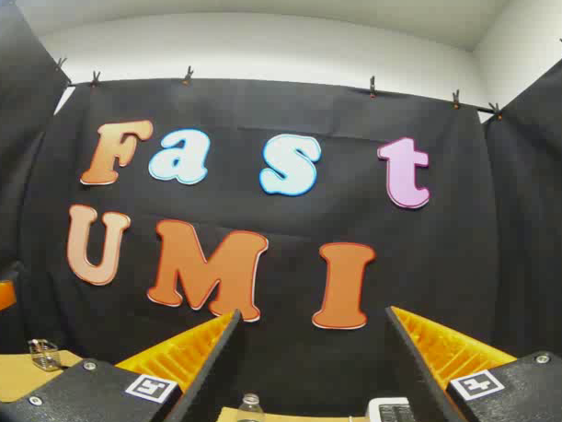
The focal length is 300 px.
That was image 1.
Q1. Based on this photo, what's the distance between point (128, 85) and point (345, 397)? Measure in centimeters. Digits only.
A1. 154.8

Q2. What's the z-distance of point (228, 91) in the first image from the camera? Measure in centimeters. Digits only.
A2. 99.2

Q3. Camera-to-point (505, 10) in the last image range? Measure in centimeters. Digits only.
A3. 127.1

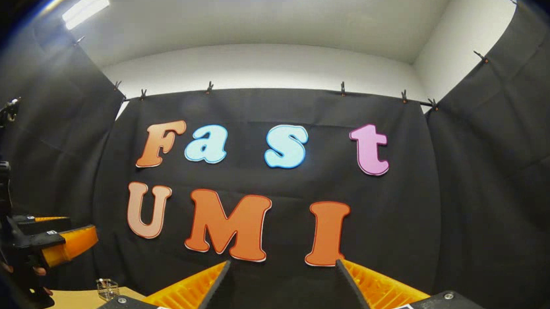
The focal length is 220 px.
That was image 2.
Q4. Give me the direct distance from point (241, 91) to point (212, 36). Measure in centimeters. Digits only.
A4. 197.5

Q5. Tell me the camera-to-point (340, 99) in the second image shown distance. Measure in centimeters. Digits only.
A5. 102.6

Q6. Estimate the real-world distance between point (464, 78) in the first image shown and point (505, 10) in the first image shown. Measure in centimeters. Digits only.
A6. 87.2

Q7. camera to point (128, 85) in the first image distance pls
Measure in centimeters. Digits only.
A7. 104.0

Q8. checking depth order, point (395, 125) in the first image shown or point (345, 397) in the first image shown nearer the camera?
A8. point (345, 397) in the first image shown

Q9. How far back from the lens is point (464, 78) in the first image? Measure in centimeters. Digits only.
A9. 196.2

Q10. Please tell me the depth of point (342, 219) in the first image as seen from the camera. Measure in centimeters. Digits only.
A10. 84.7

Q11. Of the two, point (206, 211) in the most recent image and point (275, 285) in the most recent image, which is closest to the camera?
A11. point (275, 285) in the most recent image

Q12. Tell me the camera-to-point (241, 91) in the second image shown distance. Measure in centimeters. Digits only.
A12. 106.3

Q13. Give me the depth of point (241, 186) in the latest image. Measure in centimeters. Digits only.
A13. 83.2

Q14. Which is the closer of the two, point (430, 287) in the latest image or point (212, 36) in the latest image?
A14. point (430, 287) in the latest image

